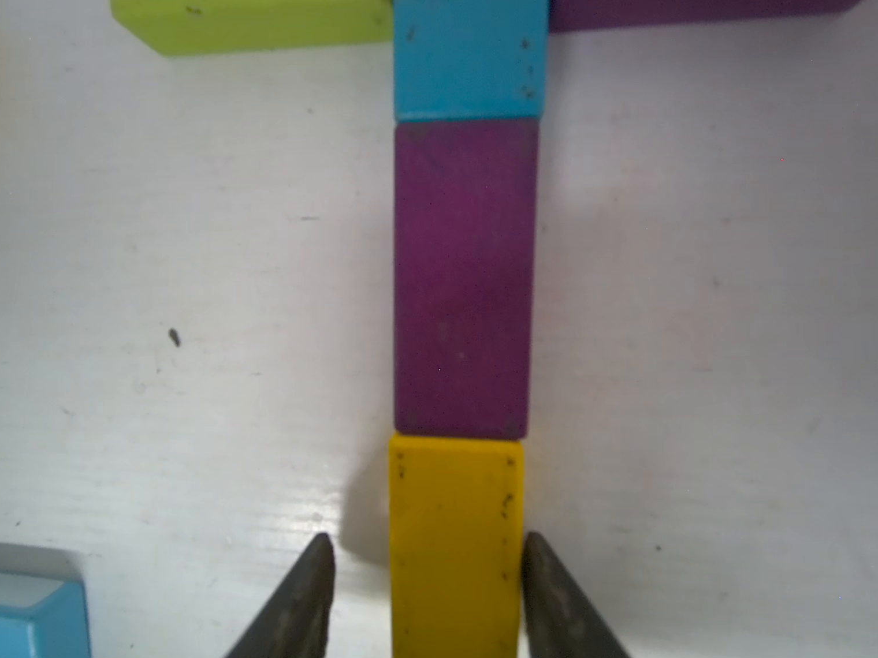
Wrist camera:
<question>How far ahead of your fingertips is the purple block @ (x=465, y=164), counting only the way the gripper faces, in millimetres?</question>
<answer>20 millimetres</answer>
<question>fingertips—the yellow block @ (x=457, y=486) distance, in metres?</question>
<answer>0.025 metres</answer>
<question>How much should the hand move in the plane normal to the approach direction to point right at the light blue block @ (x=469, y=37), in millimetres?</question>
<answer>right 9 millimetres; up 102 millimetres</answer>
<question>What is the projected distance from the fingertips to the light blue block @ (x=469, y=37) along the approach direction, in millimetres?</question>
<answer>26 millimetres</answer>
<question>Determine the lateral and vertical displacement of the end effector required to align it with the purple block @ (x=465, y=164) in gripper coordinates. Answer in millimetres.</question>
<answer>right 8 millimetres; up 81 millimetres</answer>
